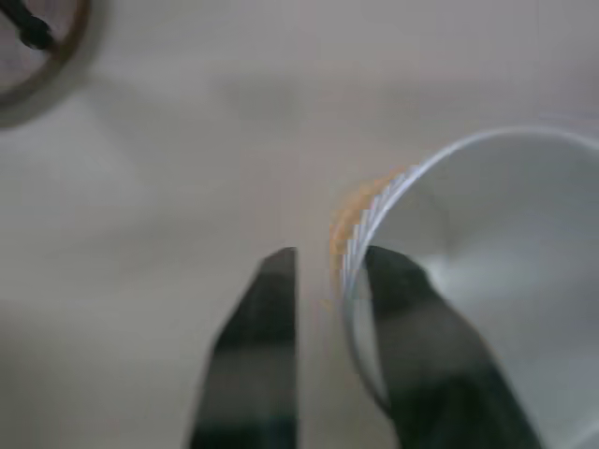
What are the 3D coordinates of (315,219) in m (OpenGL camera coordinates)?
(0.010, 0.002, -0.166)

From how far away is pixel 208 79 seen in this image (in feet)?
0.506

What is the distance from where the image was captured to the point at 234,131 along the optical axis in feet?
0.516

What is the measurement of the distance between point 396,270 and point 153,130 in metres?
0.117

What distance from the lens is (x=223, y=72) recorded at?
0.510 ft

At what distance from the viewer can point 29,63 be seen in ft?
0.446

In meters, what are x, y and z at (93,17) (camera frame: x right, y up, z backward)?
(-0.078, 0.080, -0.142)

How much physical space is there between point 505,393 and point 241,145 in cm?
12.9

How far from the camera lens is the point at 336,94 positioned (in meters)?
0.168

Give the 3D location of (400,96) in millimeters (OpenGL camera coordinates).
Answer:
(50, 61, -176)

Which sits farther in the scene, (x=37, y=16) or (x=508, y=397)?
(x=37, y=16)

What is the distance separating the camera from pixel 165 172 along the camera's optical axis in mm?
151

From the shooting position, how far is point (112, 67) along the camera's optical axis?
14.5cm

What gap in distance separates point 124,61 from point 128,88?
1.1 centimetres

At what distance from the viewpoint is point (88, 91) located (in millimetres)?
143

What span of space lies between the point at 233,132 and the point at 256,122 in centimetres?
1.1

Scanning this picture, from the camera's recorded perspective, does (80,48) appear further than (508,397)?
Yes

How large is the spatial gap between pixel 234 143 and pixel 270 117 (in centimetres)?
2.0

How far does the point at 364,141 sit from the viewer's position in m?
0.172

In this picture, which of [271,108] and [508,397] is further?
[271,108]
